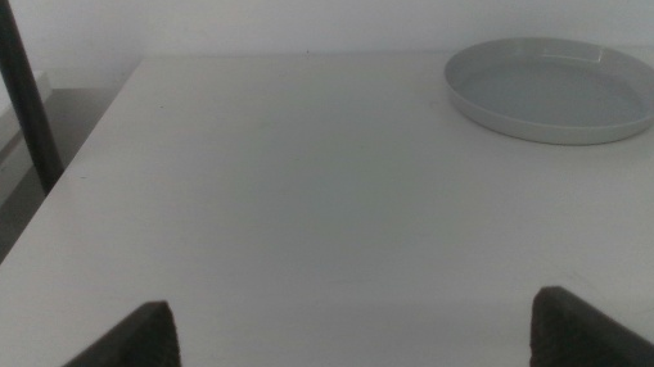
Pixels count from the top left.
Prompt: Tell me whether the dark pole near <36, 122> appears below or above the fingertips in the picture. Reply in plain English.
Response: In the picture, the dark pole near <36, 122> is above the fingertips.

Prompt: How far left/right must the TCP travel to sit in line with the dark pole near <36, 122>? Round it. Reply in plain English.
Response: Estimate: 9 inches to the left.

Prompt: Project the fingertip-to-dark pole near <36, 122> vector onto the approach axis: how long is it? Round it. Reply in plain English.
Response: Roughly 12 inches ahead of the tips.

